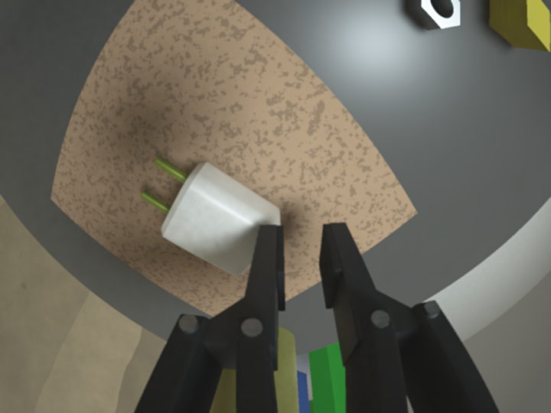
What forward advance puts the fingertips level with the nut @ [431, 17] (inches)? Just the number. 1.5
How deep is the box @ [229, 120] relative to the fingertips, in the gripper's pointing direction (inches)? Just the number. 1.0
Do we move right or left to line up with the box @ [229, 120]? left
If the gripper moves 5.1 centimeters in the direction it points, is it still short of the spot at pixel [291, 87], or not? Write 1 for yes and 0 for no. 0
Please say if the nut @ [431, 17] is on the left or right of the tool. right
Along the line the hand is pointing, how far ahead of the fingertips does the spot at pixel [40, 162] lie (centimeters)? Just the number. 4.5
